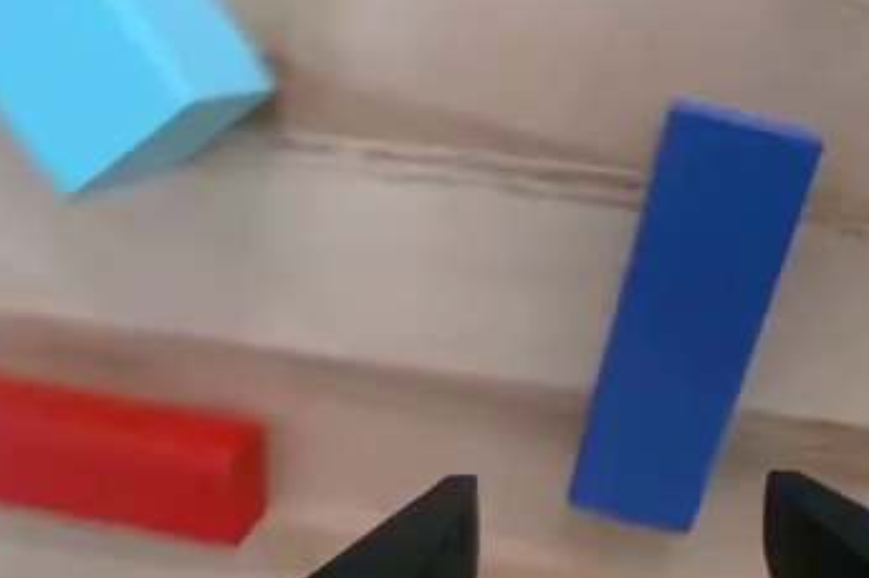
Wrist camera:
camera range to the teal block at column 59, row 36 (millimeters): 121
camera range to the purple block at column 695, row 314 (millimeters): 148
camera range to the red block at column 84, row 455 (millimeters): 171
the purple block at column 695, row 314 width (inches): 1
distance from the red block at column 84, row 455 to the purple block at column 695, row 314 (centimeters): 13
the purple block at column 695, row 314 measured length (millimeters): 81
